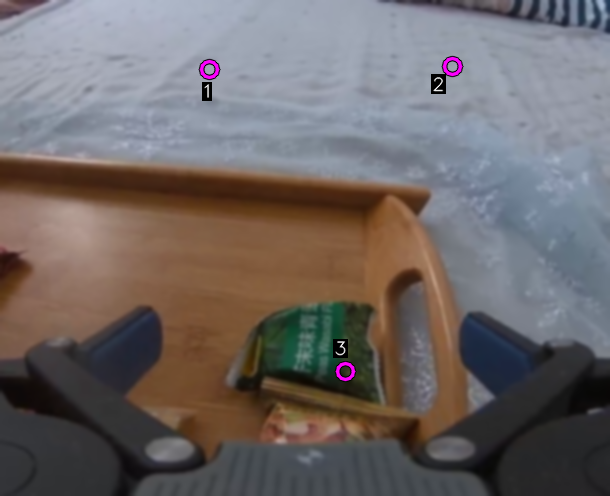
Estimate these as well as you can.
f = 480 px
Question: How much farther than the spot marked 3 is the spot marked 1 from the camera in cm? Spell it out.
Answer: thirty-two centimetres

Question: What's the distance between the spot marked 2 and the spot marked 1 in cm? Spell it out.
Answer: thirty-two centimetres

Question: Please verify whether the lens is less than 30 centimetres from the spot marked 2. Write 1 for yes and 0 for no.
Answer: 0

